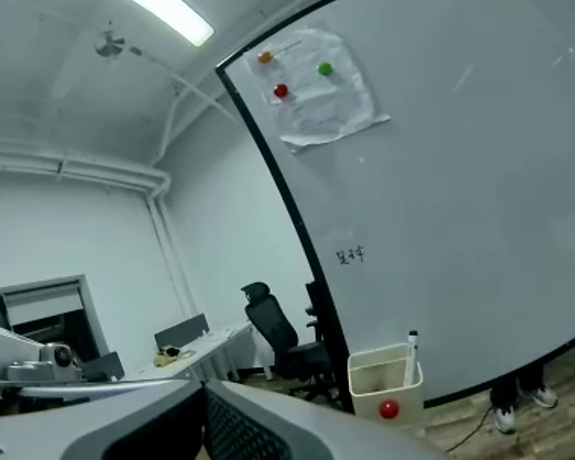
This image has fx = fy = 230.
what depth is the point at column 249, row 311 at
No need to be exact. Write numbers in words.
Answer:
sixty-seven inches
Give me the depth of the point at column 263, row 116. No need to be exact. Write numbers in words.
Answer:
twenty inches
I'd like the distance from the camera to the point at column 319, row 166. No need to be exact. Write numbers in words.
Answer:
nineteen inches
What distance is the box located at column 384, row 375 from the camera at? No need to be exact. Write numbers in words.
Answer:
fifteen inches
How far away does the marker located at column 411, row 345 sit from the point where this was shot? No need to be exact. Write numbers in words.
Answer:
fourteen inches
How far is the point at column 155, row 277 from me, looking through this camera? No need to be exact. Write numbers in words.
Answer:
ninety inches
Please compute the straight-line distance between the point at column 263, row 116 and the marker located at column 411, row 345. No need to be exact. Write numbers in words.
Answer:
twenty-one inches
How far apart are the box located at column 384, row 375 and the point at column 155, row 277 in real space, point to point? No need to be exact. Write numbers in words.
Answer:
one hundred one inches
